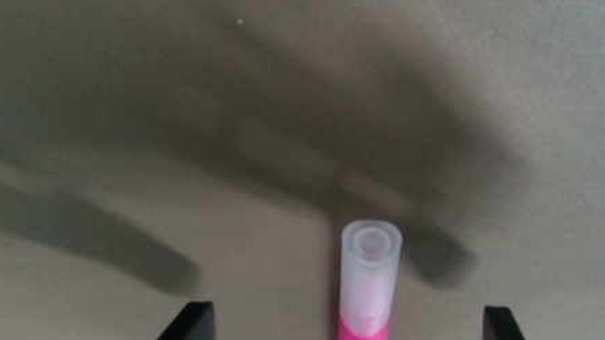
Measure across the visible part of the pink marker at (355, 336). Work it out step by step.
Actual span ≈ 1.4 cm
Opposite edges: (339, 336), (386, 338)
Span in the image = √((386 − 339)² + (338 − 336)²) = 47 px
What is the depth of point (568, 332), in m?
0.178
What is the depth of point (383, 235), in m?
0.138
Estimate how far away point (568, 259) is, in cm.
15.1
